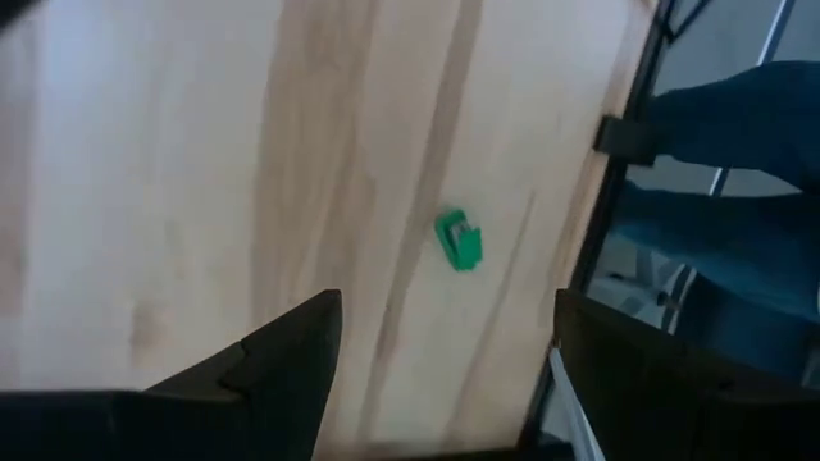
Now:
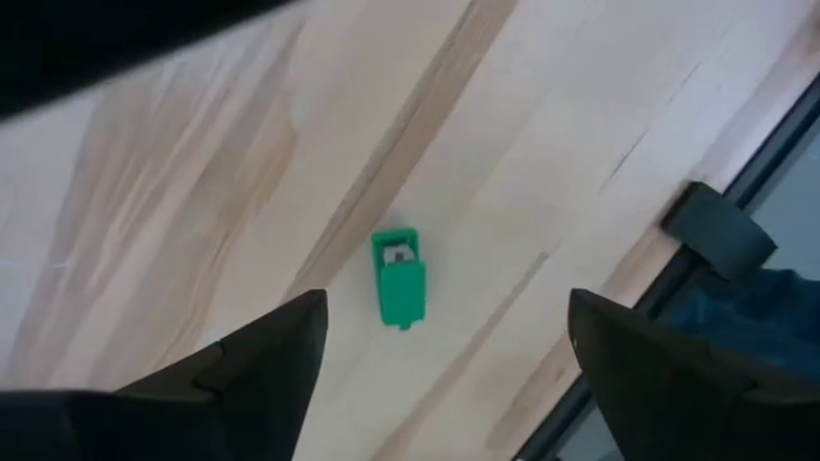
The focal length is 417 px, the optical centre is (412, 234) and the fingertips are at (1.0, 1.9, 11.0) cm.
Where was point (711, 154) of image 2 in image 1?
[609, 93]
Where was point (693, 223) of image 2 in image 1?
[613, 141]
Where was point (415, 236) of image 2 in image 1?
[462, 213]
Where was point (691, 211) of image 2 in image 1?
[609, 135]
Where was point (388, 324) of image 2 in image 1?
[460, 270]
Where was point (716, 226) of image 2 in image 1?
[626, 136]
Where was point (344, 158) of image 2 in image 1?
[405, 180]
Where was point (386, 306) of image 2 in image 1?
[462, 260]
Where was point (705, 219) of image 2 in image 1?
[619, 136]
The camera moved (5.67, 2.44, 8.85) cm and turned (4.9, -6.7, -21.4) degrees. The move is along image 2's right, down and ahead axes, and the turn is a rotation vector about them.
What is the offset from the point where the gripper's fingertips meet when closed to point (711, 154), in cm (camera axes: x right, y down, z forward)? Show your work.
In image 1: (609, 93)
Lens distortion: small
Without the rotation = (609, 93) rotated by (-4.9, 6.7, 21.4) degrees = (702, 217)
Parallax in y = 217 − 154 = 63 px
Pixels from centre = 217 − 234 = -17 px
Depth = (focal length × move down − pixels from centre × move ahead) ÷ parallax = (417 × 2.44 − (-17) × 8.85) ÷ 63 = (1017.48 − (-150.45)) ÷ 63 = 1167.93 ÷ 63 = 18.5 cm
Right of the camera ≈ 13.4 cm
Down from the camera ≈ -3.6 cm
From the fingertips = (right, down, depth) − fingertips = (13.4, -3.6, 18.5) − (1.0, 1.9, 11.0) = (12.4, -5.5, 7.5) cm
If I closed now, would that point be between the fingertips? no
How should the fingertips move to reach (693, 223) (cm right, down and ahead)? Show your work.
In image 1: (613, 141)
Lens distortion: small
Without the rotation = (613, 141) rotated by (-4.9, 6.7, 21.4) degrees = (689, 265)
Parallax in y = 265 − 223 = 42 px
Pixels from centre = 265 − 234 = 31 px
Depth = (focal length × move down − pixels from centre × move ahead) ÷ parallax = (417 × 2.44 − 31 × 8.85) ÷ 42 = (1017.48 − 274.35) ÷ 42 = 743.13 ÷ 42 = 17.7 cm
Right of the camera ≈ 12.1 cm
Down from the camera ≈ -0.5 cm
From the fingertips = (right, down, depth) − fingertips = (12.1, -0.5, 17.7) − (1.0, 1.9, 11.0) = (11.1, -2.4, 6.7) cm
If I closed now, would that point be between the fingertips? no
